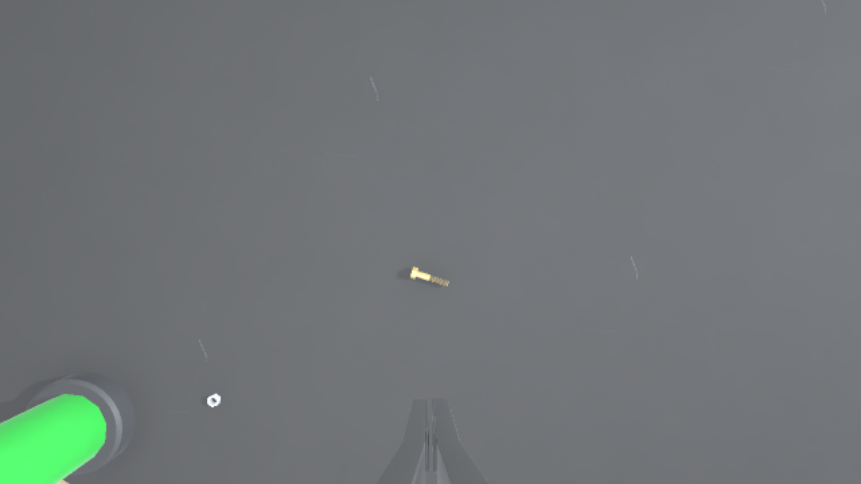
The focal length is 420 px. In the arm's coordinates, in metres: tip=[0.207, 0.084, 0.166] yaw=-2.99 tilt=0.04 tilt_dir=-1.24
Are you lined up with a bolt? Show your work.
Bolt: at (427, 277)
Going straight down, the gripper lands at: (429, 286)
Gap right in the picture ≈ -0.002 m
Gap up in the picture ≈ 0.009 m
Picture right, in the arm's axes = (cos(yaw), sin(yaw)) = (cos(-2.99), sin(-2.99)) = (-0.989, -0.151)
Picture up, in the arm's axes = (-sin(yaw), cos(yaw)) = (0.151, -0.989)
Move = gap right × picture right + gap up × picture up = -0.002 × (-0.989, -0.151) + 0.009 × (0.151, -0.989) = (0.003, -0.009) m
Goal = tip + move = (0.207, 0.084) + (0.003, -0.009) = (0.210, 0.075) m
Length of the move = √(0.003² + (-0.009)²) = 0.009 m
Lined up (within 0.02 m)? 0.009 < 0.02, so yes
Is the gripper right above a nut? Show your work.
Nut: at (214, 404)
Going straight down, the gripper lands at: (429, 286)
Gap right in the picture ≈ -0.206 m
Gap up in the picture ≈ -0.108 m
Picture right, in the arm's axes = (cos(yaw), sin(yaw)) = (cos(-2.99), sin(-2.99)) = (-0.989, -0.151)
Picture up, in the arm's axes = (-sin(yaw), cos(yaw)) = (0.151, -0.989)
Move = gap right × picture right + gap up × picture up = -0.206 × (-0.989, -0.151) + (-0.108) × (0.151, -0.989) = (0.187, 0.138) m
Goal = tip + move = (0.207, 0.084) + (0.187, 0.138) = (0.394, 0.222) m
Length of the move = √(0.187² + 0.138²) = 0.232 m
Lined up (within 0.02 m)? 0.232 ≥ 0.02, so no
